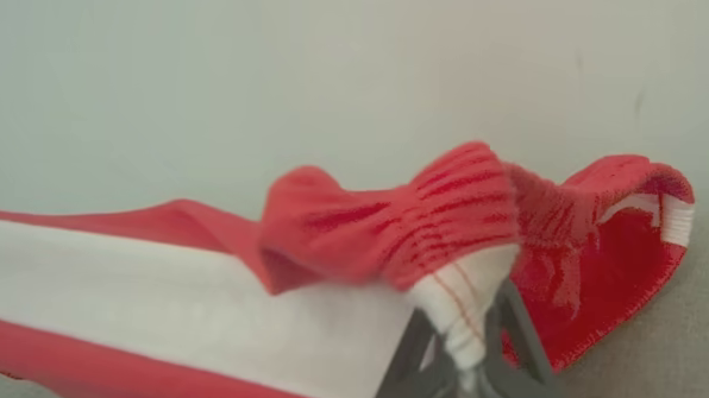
Query: In this picture, how far from the camera is the surface at [186, 165]? (in m) Round it.
Result: about 0.64 metres
Query: what depth is the surface at [286, 105] at
(in m) Round it.
Result: about 0.52 metres
Query: Give me the range from the camera to the surface at [158, 100]. (in m) Round it.
Result: about 0.60 metres
Query: What's the distance to the surface at [640, 335] from the camera position? (in m) Round it.
Result: about 0.20 metres
Query: Looking at this photo, is the surface at [176, 14] farther from the camera than the surface at [81, 43]? Yes or no?
Result: no
